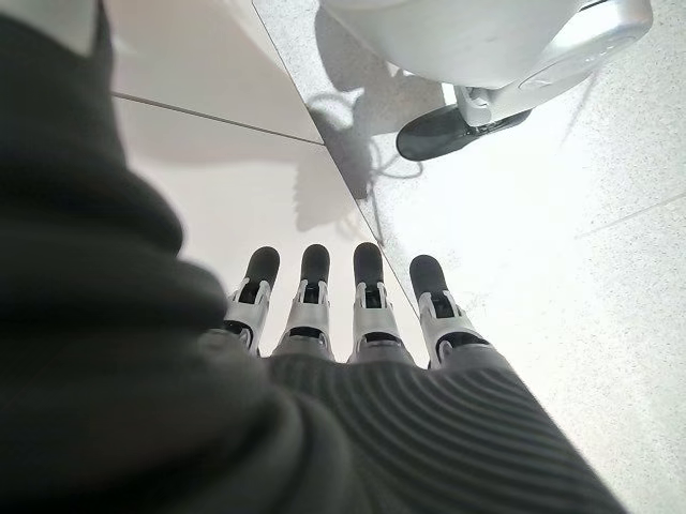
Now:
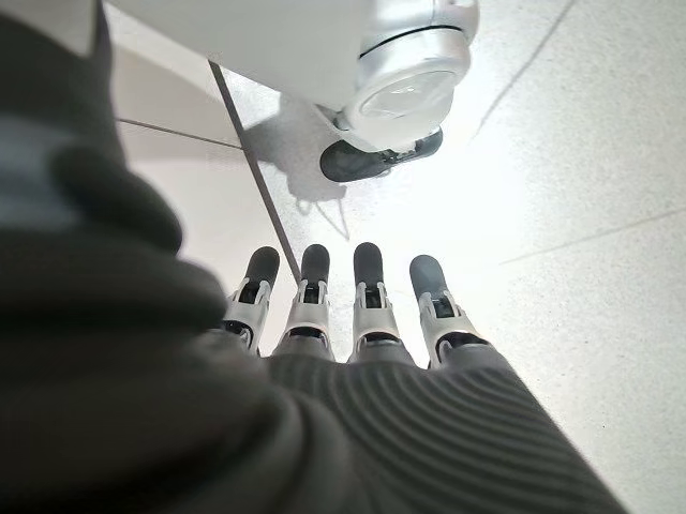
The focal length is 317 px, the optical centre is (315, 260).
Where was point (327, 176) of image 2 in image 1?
[403, 155]
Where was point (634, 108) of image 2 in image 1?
out of view
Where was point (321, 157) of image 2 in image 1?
[397, 136]
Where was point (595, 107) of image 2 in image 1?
out of view
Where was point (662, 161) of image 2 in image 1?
out of view
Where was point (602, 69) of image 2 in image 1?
out of view
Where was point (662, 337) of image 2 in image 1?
out of view
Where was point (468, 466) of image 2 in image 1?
on the gripper
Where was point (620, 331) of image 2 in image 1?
out of view
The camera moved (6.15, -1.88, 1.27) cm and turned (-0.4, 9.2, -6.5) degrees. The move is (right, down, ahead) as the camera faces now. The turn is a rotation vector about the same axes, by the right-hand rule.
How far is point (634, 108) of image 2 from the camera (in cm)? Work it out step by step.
In image 1: out of view, so can't triangulate
Depth by eye ≈ 42.8 cm
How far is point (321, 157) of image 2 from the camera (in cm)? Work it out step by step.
In image 1: (397, 136)
Lens distortion: small
With the camera's turn undone = (397, 136) rotated by (0.4, -9.2, 6.5) degrees = (358, 144)
Shift in x = 358 − 321 = 37 px
Pixels from centre = 358 − 315 = 43 px
Depth = (focal length × move right − pixels from centre × move ahead) ÷ shift = (317 × 6.15 − 43 × 1.27) ÷ 37 = (1949.55 − 54.61) ÷ 37 = 1894.94 ÷ 37 = 51.2 cm
